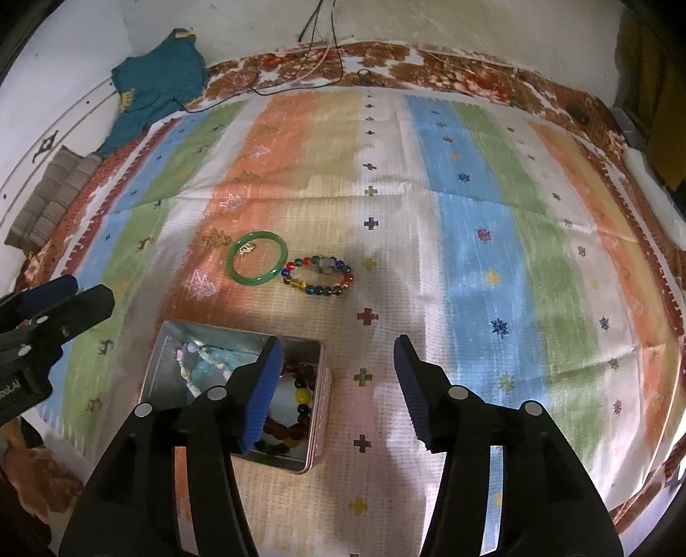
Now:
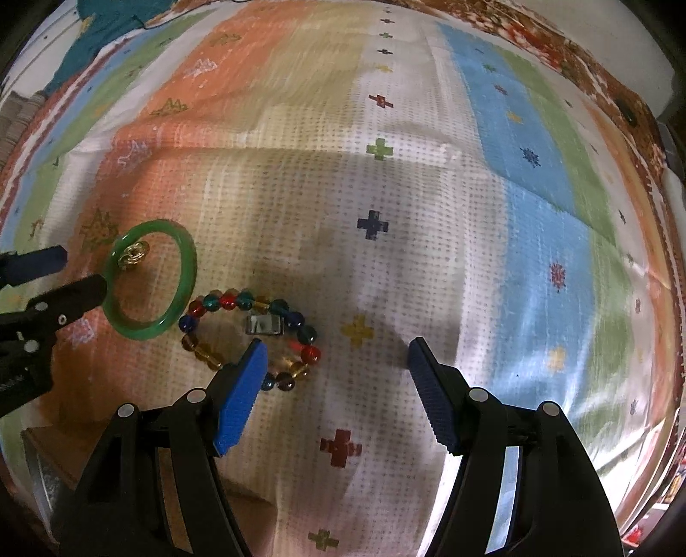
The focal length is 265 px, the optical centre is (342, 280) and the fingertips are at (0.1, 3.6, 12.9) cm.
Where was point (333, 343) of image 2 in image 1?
[358, 271]
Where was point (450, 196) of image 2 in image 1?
[407, 206]
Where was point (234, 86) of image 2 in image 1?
[285, 163]
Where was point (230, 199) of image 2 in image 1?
[301, 220]
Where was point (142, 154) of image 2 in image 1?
[238, 201]
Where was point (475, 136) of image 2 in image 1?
[424, 174]
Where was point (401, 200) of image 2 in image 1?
[383, 211]
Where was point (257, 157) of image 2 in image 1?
[312, 201]
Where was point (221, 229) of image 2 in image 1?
[298, 234]
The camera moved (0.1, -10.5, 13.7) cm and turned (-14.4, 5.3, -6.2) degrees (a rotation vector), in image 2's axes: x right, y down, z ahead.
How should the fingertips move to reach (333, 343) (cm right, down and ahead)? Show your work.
Same point in image 1: (358, 271)
Lens distortion: small
Corrected for the turn = (358, 271) rotated by (14.4, -5.3, 6.2) degrees = (338, 203)
Parallax in y = 203 - 343 = -140 px
Pixels from centre = 203 - 280 = -77 px
Depth = (focal length * move down - pixels from centre * move ahead) / parallax = (265 * (-10.5) - (-77) * 13.7) / (-140) = (-2782.5 - (-1054.9)) / (-140) = -1727.6 / (-140) = 12.3 cm
Right of the camera ≈ -0.4 cm
Down from the camera ≈ 3.1 cm
Offset = (right, down, depth) - fingertips = (-0.4, 3.1, 12.3) - (0.1, 3.6, 12.9) = (-0.5, -0.5, -0.6) cm
Is that point where the fingertips would close? yes
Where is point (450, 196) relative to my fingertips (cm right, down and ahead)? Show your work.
Same point in image 1: (407, 206)
Lens distortion: small
Corrected for the turn = (407, 206) rotated by (14.4, -5.3, 6.2) degrees = (399, 137)
Parallax in y = 137 - 196 = -59 px
Pixels from centre = 137 - 280 = -143 px
Depth = (focal length * move down - pixels from centre * move ahead) / parallax = (265 * (-10.5) - (-143) * 13.7) / (-59) = (-2782.5 - (-1959.1)) / (-59) = -823.4 / (-59) = 14.0 cm
Right of the camera ≈ 6.3 cm
Down from the camera ≈ -4.8 cm
Offset = (right, down, depth) - fingertips = (6.3, -4.8, 14.0) - (0.1, 3.6, 12.9) = (6.2, -8.4, 1.1) cm
Is that point where the fingertips would close? no
